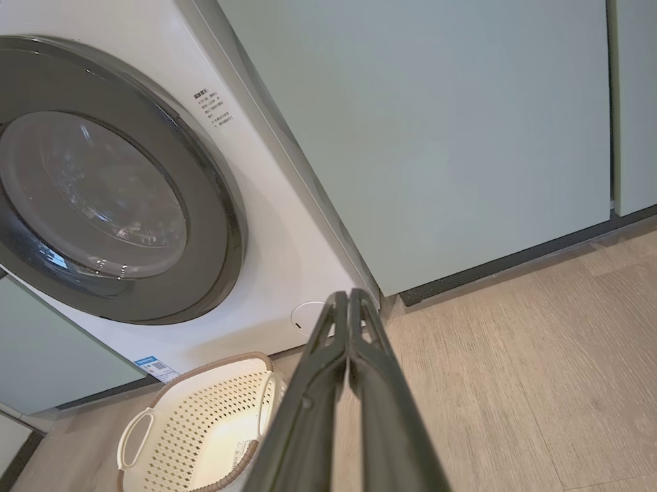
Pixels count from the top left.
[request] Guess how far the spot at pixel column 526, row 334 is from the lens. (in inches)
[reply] about 21.5 inches
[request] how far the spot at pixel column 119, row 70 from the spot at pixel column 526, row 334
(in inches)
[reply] about 27.8 inches
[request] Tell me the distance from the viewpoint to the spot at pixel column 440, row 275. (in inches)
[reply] about 24.4 inches
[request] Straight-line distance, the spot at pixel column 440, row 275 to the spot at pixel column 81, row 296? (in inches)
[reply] about 27.0 inches
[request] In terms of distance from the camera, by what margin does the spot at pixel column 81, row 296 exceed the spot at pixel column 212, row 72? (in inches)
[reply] about 9.2 inches
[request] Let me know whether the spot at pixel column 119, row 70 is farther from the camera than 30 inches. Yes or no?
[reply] no
